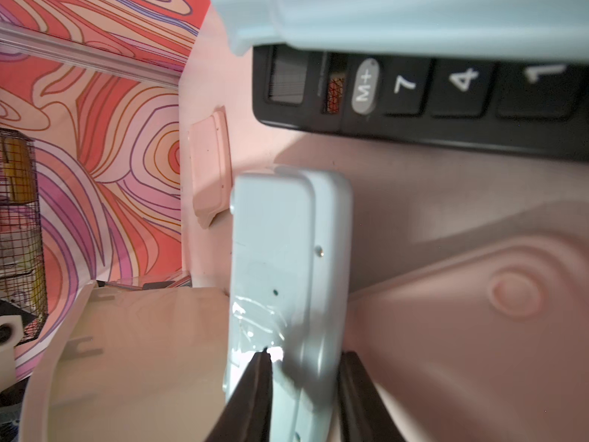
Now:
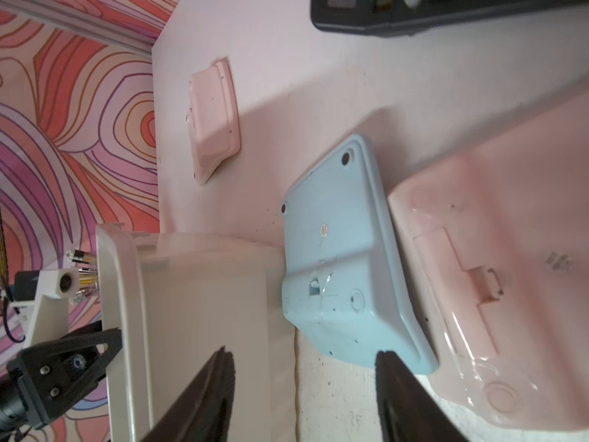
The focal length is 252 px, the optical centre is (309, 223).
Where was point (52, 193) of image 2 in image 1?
[88, 220]
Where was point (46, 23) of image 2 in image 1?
[88, 68]
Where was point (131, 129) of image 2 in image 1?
[160, 158]
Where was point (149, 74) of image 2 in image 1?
[176, 105]
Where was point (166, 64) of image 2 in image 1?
[187, 100]
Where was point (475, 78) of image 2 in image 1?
[451, 216]
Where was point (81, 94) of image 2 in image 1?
[116, 129]
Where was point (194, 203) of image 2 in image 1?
[203, 241]
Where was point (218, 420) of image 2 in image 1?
on the gripper
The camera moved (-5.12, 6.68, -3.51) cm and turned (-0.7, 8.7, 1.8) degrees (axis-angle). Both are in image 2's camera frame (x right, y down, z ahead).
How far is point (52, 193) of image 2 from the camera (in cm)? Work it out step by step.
Match in image 1: (88, 220)
Lens distortion: small
Corrected for the turn = (88, 220) rotated by (0.7, -8.7, -1.8) degrees = (9, 225)
Disparity in x = 9 - 52 = -43 px
Pixels from centre = 9 - 309 = -300 px
Depth = (focal length · move right - pixels from centre · move ahead) / disparity = (252 · (-5.12) - (-300) · (-3.51)) / (-43) = (-1290.24 - 1053) / (-43) = -2343.24 / (-43) = 54.5 cm
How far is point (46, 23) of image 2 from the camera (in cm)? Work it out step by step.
Match in image 1: (88, 68)
Lens distortion: small, but non-square pixels can throw off triangulation
Estimated depth ≈ 52.7 cm
